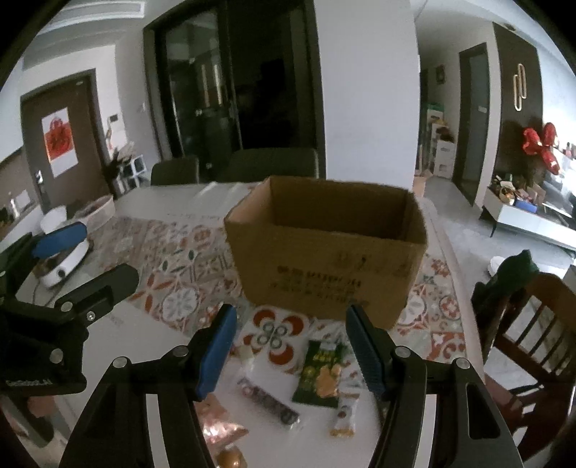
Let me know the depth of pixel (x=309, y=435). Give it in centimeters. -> 17.9 cm.
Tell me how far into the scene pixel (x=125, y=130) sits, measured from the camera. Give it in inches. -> The depth is 64.3 in.
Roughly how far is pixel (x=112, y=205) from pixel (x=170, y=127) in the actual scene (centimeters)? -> Somewhere around 132.5 cm.
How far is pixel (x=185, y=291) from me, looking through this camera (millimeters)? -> Looks like 373 mm.
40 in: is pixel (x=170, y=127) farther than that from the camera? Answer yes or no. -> yes
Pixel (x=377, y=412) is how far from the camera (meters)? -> Pixel (x=377, y=412) sits about 0.190 m away.
